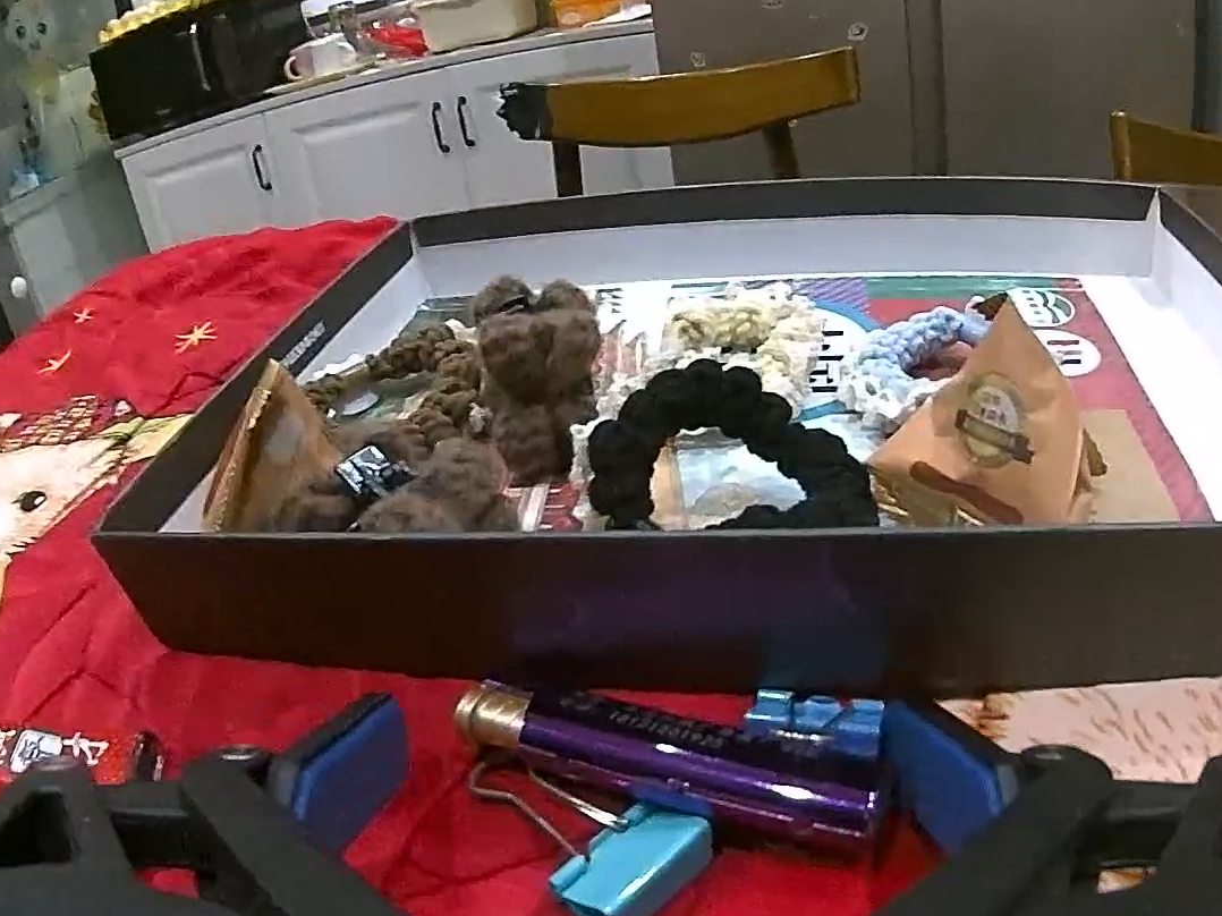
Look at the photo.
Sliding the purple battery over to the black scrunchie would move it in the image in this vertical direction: up.
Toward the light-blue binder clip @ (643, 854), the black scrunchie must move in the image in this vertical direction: down.
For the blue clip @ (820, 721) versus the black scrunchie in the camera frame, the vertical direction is down.
